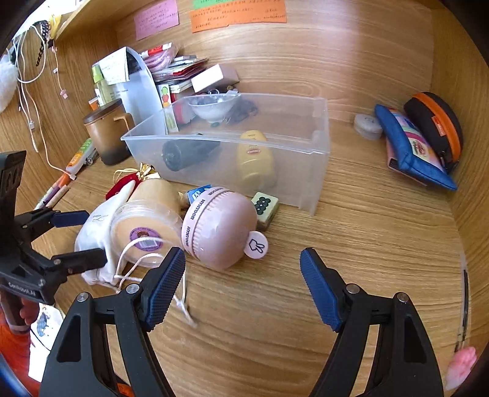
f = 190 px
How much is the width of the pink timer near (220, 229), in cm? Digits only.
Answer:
6.0
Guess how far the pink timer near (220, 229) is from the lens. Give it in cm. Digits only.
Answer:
12.1
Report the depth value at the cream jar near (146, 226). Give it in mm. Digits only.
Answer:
133
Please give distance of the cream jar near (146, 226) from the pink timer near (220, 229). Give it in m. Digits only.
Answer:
0.061
